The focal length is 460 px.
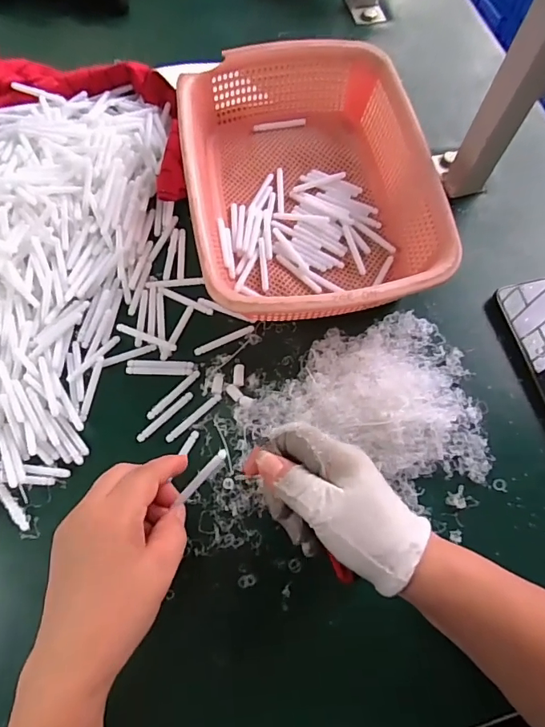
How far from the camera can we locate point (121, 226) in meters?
0.453

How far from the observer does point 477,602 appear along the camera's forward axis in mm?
272

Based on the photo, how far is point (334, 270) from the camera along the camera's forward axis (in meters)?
0.454

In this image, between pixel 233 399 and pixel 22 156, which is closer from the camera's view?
pixel 233 399

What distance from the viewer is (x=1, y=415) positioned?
391mm

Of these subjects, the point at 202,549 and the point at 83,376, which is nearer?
the point at 202,549

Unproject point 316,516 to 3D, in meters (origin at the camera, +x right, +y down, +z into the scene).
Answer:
(0.027, 0.093, 0.283)

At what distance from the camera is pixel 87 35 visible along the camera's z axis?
2.045 feet

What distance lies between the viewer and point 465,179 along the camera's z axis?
465 mm

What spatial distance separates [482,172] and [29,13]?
0.621 m

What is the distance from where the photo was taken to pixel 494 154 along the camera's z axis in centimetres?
44.3

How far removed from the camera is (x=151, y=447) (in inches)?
15.39

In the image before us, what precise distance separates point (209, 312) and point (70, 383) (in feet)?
0.454

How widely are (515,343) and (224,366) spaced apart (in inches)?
10.54

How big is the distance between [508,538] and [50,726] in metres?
0.332

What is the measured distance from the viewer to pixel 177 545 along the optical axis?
29.9cm

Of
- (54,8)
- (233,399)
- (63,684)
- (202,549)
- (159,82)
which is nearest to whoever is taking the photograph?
(63,684)

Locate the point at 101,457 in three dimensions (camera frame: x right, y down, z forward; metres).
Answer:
(-0.142, 0.078, 0.386)

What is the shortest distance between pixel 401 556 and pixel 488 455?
0.160 m

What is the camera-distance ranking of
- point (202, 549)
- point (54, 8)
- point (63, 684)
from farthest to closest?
point (54, 8) → point (202, 549) → point (63, 684)

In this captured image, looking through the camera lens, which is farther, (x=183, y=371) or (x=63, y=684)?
(x=183, y=371)

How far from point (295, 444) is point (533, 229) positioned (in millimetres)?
392

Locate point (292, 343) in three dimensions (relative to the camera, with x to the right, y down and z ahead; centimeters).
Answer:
(1.9, -1.9, 42.8)
